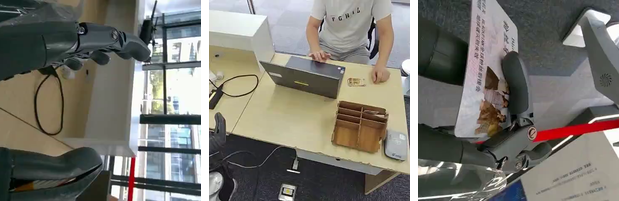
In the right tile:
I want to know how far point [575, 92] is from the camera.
242.0 centimeters
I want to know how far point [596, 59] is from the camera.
124.7 centimeters
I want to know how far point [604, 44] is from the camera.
124.4 centimeters
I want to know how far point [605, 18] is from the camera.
139.1 centimeters
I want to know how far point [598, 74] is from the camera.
124.9 centimeters
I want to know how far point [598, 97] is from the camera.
284.7 centimeters
